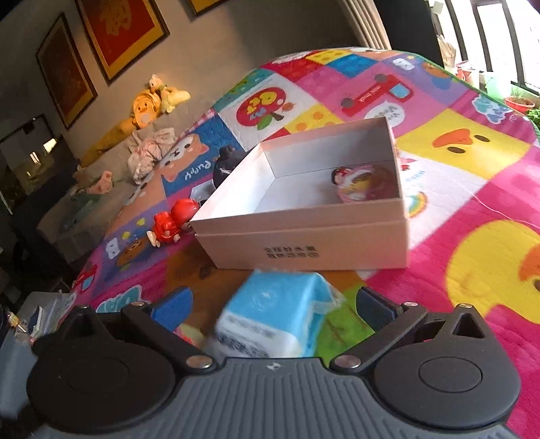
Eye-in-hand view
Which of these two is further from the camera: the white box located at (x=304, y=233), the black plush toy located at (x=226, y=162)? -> The black plush toy.
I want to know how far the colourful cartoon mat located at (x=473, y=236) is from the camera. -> 0.170 metres.
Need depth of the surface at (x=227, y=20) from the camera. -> 1.064 metres.
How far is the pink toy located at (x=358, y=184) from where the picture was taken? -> 0.219 metres.
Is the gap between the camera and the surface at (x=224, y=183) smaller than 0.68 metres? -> Yes.
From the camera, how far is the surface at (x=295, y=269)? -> 0.226 metres.
